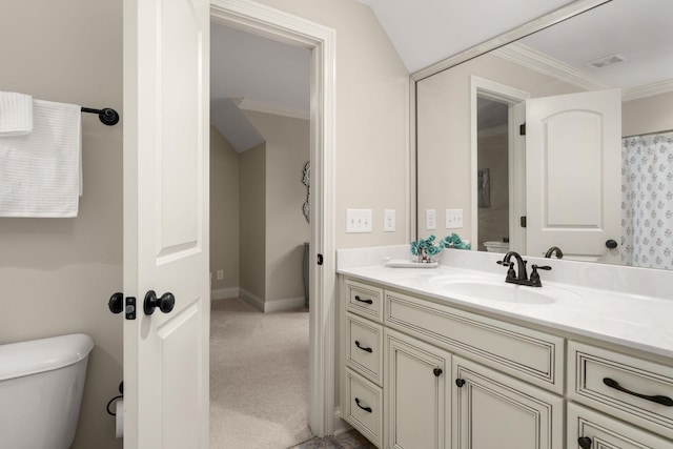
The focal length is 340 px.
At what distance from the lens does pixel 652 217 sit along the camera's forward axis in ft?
4.00

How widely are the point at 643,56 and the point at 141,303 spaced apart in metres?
1.83

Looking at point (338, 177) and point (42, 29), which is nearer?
point (42, 29)

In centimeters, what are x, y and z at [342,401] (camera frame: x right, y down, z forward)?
(3, 93, 179)

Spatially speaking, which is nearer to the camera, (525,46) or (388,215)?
(525,46)

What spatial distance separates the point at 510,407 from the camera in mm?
1035

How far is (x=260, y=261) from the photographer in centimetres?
426

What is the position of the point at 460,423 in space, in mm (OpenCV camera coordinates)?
(432, 695, 1186)

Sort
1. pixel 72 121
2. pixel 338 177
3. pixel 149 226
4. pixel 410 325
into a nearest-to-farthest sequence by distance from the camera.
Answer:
pixel 149 226, pixel 72 121, pixel 410 325, pixel 338 177

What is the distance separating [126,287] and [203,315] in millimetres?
556

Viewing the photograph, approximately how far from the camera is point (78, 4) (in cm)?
121

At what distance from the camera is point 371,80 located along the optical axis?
196 centimetres

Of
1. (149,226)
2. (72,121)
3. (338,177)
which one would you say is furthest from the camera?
(338,177)

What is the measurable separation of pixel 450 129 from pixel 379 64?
57 centimetres

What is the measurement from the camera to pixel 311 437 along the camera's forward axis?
70.1 inches

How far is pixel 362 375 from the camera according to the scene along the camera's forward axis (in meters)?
1.65

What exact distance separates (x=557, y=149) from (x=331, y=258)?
45.7 inches

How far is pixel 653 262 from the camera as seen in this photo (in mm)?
1205

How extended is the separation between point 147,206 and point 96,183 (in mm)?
575

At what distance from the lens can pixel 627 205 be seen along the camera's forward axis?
4.21 feet

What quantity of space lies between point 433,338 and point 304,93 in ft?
10.0

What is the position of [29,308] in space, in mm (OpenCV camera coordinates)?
(-1047, 287, 1158)

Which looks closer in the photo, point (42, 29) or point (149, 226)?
point (149, 226)
